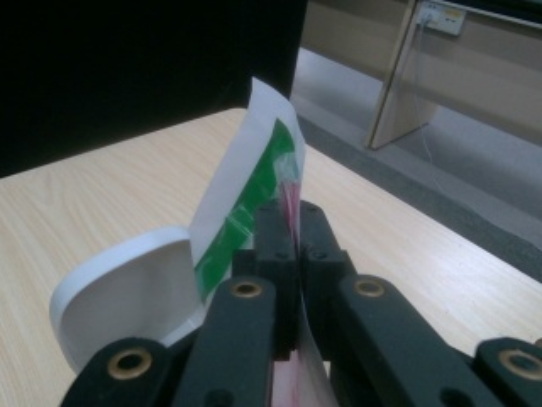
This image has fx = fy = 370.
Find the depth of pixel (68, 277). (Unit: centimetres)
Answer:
13.4cm.
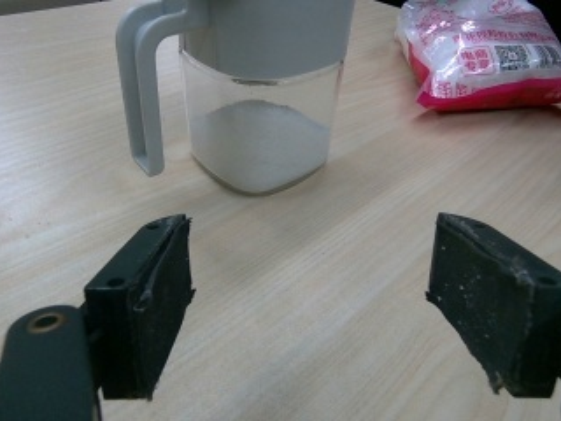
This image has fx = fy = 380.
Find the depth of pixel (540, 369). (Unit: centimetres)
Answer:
6.8cm.
